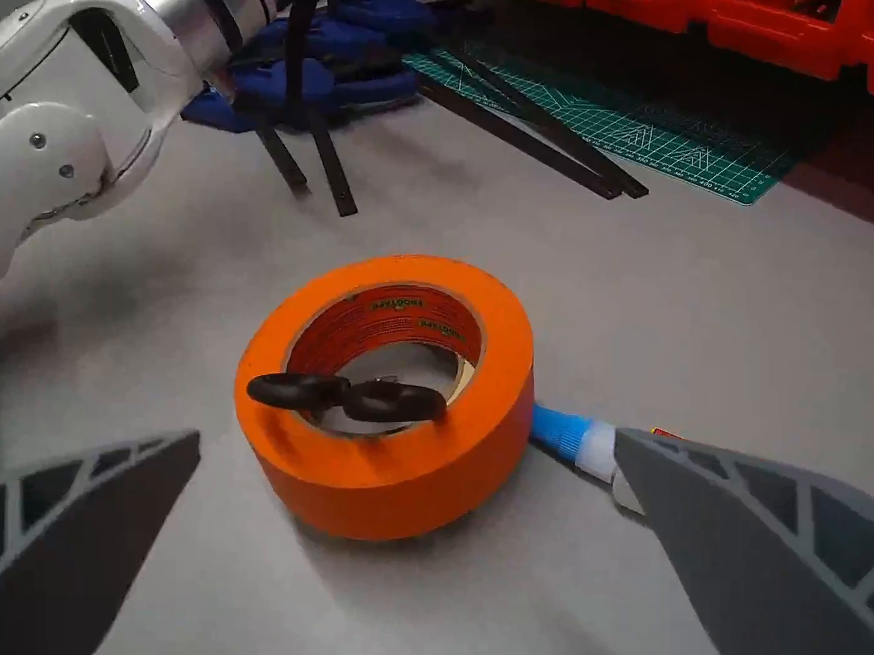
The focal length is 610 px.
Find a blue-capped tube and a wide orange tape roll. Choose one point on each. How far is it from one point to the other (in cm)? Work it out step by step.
Blue-capped tube: at (566, 433), depth ≈ 24.5 cm
Wide orange tape roll: at (389, 479), depth ≈ 19.1 cm
Difference in the image plane ≈ 7.0 cm
Depth difference = 24.5 − 19.1 = 5.4 cm
Total distance = √(difference in the image plane² + depth difference²) = √(7.0² + 5.4²) = 8.8 cm
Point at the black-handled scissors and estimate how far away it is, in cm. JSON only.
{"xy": [343, 399], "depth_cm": 19.5}
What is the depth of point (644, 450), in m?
0.097
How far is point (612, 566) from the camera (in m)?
0.216
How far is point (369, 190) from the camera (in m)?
0.448
